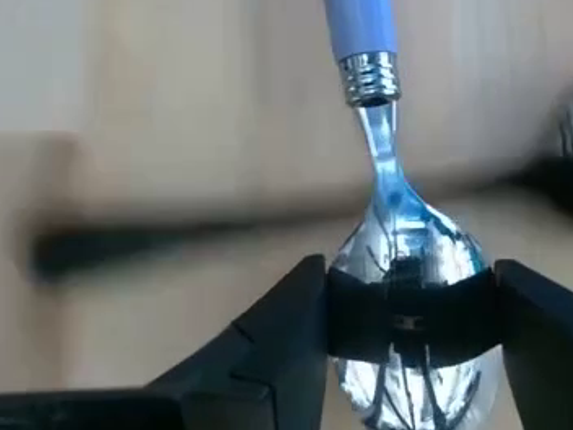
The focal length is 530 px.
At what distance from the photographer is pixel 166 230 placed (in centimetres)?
13.0

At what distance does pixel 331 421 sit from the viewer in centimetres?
12.0

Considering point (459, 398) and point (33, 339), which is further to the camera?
point (33, 339)

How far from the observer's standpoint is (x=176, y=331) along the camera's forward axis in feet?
0.422

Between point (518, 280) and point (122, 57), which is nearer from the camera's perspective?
point (518, 280)

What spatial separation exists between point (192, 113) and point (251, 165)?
19mm

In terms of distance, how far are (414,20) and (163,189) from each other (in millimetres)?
71

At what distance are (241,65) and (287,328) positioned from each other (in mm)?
75

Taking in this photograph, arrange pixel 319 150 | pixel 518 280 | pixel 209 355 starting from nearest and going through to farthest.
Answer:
pixel 209 355 → pixel 518 280 → pixel 319 150

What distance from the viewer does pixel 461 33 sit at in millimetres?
116

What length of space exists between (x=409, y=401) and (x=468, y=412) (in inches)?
0.47

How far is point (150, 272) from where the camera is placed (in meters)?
0.131

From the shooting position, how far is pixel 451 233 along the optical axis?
0.313ft

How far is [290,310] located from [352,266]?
2.0 cm

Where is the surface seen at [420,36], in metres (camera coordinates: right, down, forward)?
(0.031, -0.042, 0.118)

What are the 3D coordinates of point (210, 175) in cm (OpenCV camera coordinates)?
(-1.7, -0.9, 12.8)

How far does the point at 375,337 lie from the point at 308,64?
66 millimetres

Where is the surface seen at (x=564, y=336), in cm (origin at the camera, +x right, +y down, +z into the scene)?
(3.9, 1.7, 7.0)

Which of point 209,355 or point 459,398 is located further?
point 459,398

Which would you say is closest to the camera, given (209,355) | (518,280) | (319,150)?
(209,355)

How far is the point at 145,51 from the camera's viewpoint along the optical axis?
0.133 metres

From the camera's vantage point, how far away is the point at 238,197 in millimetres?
126

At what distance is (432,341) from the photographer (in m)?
0.091
